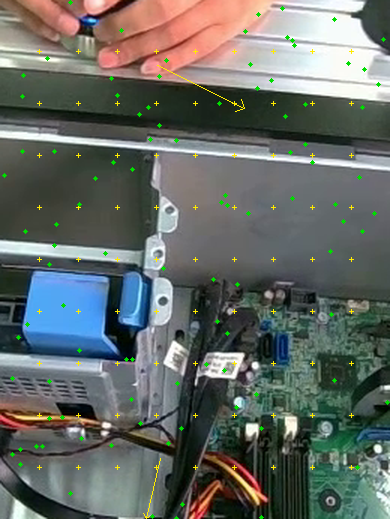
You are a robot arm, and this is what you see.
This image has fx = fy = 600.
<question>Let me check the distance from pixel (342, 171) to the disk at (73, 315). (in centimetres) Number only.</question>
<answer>11.2</answer>
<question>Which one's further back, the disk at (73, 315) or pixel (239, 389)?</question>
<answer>pixel (239, 389)</answer>
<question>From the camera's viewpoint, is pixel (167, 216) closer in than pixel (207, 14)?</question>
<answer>yes</answer>
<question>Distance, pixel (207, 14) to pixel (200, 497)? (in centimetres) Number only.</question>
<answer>34.2</answer>
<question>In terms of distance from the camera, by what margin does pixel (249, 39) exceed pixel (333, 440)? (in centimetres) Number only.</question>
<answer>16.9</answer>
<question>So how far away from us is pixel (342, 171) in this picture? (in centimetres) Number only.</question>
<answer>22.6</answer>
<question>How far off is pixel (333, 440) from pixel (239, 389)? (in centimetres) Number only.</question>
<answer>5.9</answer>
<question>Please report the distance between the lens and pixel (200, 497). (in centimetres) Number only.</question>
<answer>25.8</answer>
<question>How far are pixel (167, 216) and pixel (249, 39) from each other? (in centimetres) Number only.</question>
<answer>32.4</answer>
